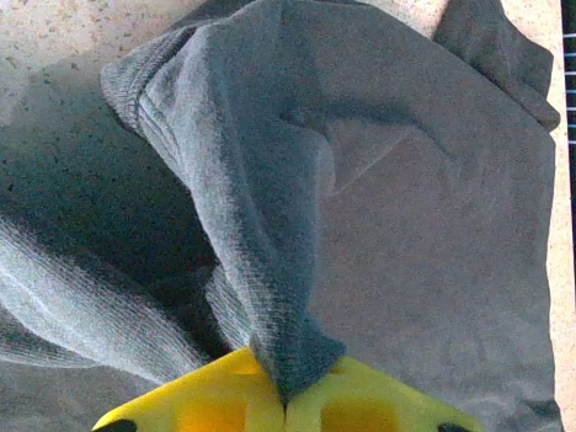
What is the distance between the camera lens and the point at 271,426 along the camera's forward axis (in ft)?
0.215

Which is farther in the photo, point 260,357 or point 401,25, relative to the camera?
point 401,25

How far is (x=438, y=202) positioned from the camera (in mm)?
362

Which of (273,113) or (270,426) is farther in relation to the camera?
(273,113)

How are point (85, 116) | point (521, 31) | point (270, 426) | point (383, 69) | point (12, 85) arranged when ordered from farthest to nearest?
point (521, 31), point (383, 69), point (85, 116), point (12, 85), point (270, 426)

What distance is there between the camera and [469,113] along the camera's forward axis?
0.356 m

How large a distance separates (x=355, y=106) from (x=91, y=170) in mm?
158

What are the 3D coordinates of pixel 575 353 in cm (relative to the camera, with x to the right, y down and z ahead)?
(36.4, 17.4, 61.6)

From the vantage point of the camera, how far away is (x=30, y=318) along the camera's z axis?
0.573ft

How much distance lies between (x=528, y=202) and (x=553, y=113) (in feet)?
0.262

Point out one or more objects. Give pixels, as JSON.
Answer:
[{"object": "t-shirt", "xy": [255, 195]}]

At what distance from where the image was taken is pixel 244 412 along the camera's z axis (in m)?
0.072

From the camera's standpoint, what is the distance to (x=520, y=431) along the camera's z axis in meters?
0.518

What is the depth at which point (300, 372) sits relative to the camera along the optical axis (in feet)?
0.255

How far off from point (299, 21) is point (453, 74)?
136 mm

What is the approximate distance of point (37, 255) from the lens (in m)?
0.150

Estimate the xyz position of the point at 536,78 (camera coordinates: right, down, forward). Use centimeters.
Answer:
(21.0, -11.7, 40.2)

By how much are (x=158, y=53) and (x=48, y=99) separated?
0.063 metres
